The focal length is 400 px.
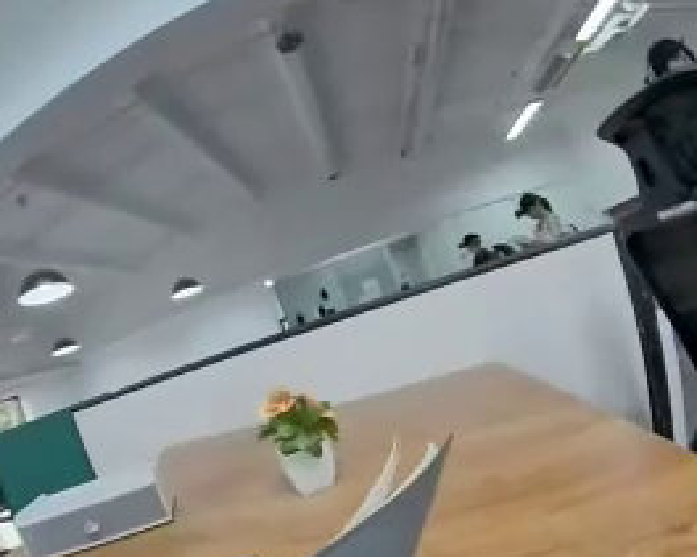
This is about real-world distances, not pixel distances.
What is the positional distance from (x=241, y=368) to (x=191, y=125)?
3.788m

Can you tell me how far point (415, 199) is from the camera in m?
6.042

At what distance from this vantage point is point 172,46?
4.551 ft

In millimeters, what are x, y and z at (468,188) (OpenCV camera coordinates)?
(1762, -1330, 6007)

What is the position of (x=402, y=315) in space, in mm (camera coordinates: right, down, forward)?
(148, 97, 1093)

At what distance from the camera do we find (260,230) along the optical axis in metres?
6.058

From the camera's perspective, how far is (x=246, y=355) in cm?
111.3

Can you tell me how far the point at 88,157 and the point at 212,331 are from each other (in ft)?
10.524

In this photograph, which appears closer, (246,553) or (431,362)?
(246,553)

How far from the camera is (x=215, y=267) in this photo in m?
6.017

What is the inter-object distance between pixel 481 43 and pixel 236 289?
14.939ft

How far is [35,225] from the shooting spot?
380.6 centimetres

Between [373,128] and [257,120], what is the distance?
68.91 inches

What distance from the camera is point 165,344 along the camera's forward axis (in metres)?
5.872

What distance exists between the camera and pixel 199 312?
5923 millimetres

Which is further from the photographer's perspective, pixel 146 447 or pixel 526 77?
pixel 526 77

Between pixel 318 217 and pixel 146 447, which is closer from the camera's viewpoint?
pixel 146 447

